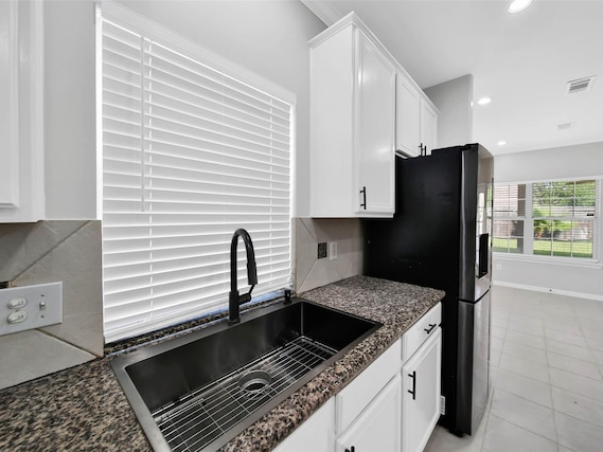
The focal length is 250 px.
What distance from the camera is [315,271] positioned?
1.62m

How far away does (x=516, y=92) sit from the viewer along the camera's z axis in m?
2.57

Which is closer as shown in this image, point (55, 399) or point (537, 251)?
point (55, 399)

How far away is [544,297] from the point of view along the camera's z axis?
13.3 ft

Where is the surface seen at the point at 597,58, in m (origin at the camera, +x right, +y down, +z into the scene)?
(2.52, -1.43, 1.98)

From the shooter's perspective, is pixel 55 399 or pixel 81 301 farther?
pixel 81 301

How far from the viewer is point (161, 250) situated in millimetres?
1009

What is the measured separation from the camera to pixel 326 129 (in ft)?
4.88

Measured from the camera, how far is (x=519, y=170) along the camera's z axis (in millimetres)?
4622

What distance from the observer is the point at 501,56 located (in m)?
2.01

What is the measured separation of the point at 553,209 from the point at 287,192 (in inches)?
214

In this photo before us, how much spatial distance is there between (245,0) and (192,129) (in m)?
0.74

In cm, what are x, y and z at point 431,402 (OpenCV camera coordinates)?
(78, 105, 144)

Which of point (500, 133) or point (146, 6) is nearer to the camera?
point (146, 6)

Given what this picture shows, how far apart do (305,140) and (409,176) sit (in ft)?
2.56

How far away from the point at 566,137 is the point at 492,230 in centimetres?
394

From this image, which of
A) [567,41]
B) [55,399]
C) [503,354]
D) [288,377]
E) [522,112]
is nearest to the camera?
[55,399]

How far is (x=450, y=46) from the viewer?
191 centimetres

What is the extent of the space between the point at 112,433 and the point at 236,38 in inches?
58.8

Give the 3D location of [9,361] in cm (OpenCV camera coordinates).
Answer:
(-78, 36, 72)

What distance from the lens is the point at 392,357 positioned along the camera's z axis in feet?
3.44

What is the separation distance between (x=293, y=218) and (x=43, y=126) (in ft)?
3.41

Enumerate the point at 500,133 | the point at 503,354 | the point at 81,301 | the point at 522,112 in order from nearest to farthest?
the point at 81,301 < the point at 503,354 < the point at 522,112 < the point at 500,133
